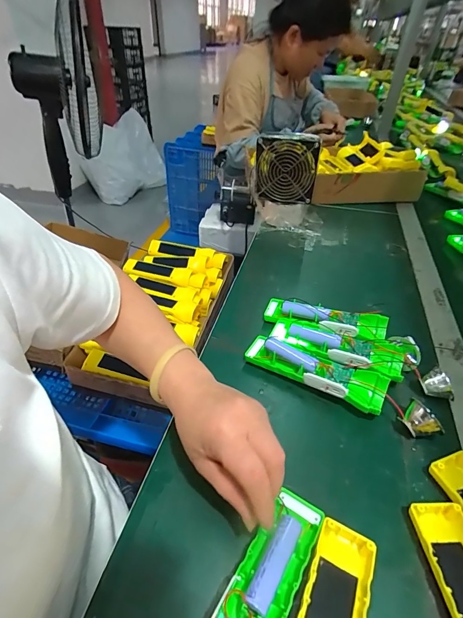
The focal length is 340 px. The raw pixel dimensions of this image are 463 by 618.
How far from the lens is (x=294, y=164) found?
0.66 metres

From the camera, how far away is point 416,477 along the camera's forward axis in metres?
0.32

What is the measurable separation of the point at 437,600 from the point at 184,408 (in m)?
0.24

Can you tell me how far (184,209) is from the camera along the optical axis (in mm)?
2008

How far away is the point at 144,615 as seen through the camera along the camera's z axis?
0.795 ft

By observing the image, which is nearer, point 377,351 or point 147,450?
point 377,351

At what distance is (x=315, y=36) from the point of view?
3.288ft

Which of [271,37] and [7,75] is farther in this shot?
[7,75]

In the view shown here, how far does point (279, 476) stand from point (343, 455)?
0.415 ft

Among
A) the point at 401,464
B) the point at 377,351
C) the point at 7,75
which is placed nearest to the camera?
the point at 401,464

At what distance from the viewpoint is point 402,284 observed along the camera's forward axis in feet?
1.84

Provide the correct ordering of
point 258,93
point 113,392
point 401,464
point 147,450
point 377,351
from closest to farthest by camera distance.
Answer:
point 401,464 → point 377,351 → point 147,450 → point 113,392 → point 258,93

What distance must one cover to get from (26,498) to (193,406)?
0.409ft

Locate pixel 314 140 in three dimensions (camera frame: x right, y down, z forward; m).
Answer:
(0.152, -0.311, 0.620)

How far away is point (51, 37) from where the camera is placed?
73.30 inches

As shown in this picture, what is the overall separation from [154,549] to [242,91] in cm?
113.8

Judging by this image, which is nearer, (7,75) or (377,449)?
(377,449)

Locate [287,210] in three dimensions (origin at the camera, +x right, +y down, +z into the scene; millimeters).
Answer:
(115, -202, 693)

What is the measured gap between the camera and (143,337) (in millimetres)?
332

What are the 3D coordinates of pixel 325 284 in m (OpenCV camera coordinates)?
(0.161, -0.042, 0.579)

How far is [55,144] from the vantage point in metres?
1.05

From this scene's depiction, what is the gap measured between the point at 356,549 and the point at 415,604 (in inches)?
1.96

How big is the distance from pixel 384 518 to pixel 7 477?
11.56 inches
